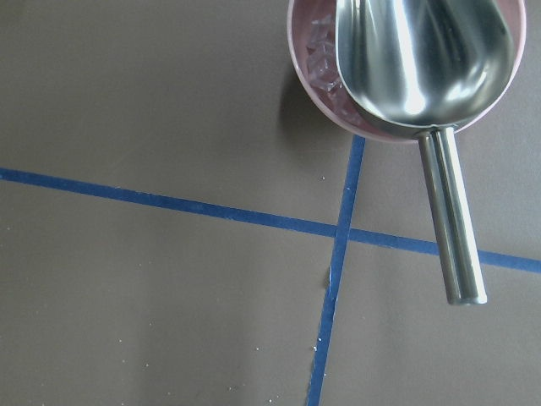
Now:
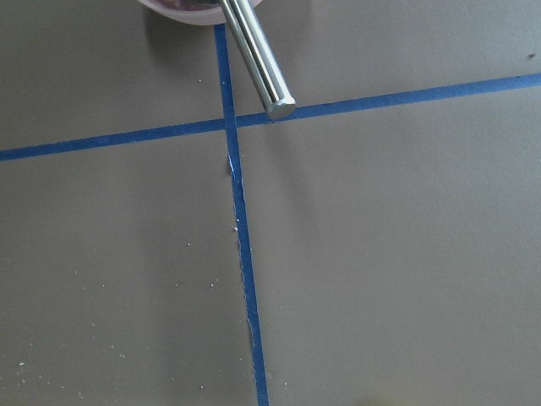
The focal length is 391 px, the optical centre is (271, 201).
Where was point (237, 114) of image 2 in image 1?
[352, 226]
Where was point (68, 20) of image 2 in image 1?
[196, 64]
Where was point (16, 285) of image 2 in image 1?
[45, 334]
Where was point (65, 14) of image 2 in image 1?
[195, 57]
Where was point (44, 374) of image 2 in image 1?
out of view
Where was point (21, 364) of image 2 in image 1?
out of view
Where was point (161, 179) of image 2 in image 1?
[247, 269]
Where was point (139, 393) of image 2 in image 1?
out of view
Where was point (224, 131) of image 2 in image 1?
[333, 239]
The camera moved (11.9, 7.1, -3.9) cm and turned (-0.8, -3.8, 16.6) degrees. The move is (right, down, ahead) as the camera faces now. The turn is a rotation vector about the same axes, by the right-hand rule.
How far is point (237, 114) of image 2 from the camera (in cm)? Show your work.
Match in image 1: (352, 226)
Lens distortion: small
With the camera's turn undone = (352, 226) rotated by (0.8, 3.8, -16.6) degrees = (382, 193)
Shift in x = 382 - 237 = 145 px
Pixels from centre = 382 - 271 = 111 px
Depth = (focal length * move right - pixels from centre * move ahead) / shift = (391 * 11.9 - 111 * (-3.9)) / 145 = (4652.9 - (-432.9)) / 145 = 5085.8 / 145 = 35.1 cm
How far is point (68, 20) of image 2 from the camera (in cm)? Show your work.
Match in image 1: (196, 64)
Lens distortion: small
With the camera's turn undone = (196, 64) rotated by (0.8, 3.8, -16.6) degrees = (186, 83)
Shift in x = 186 - 68 = 118 px
Pixels from centre = 186 - 271 = -85 px
Depth = (focal length * move right - pixels from centre * move ahead) / shift = (391 * 11.9 - (-85) * (-3.9)) / 118 = (4652.9 - 331.5) / 118 = 4321.4 / 118 = 36.6 cm
